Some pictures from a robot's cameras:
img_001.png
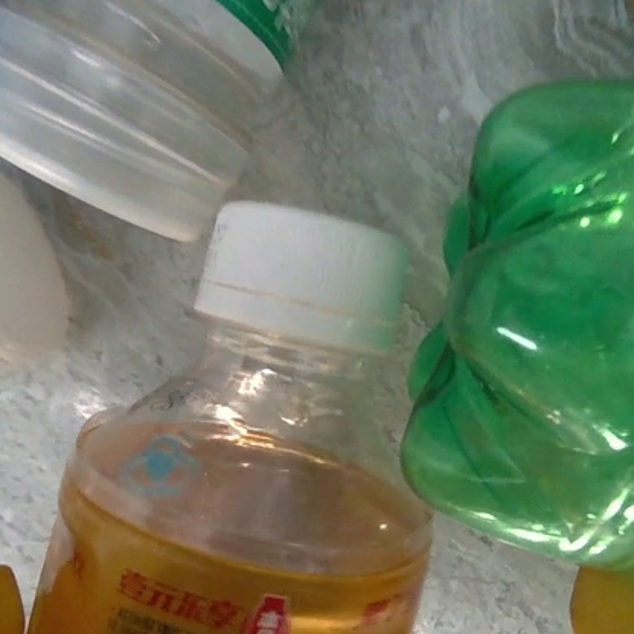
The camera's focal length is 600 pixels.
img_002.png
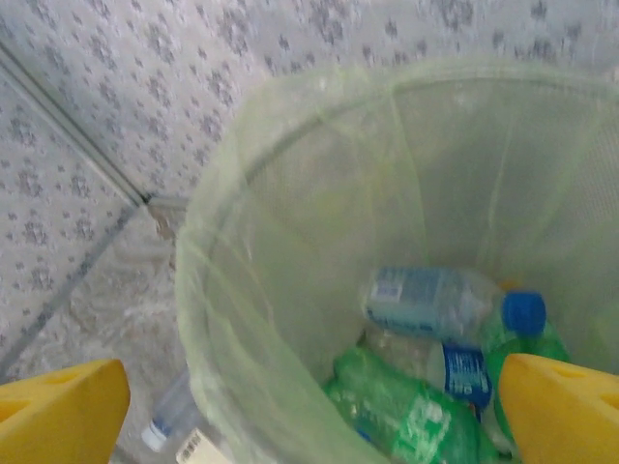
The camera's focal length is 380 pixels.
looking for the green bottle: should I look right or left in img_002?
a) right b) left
a
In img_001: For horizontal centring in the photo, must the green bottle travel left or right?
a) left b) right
a
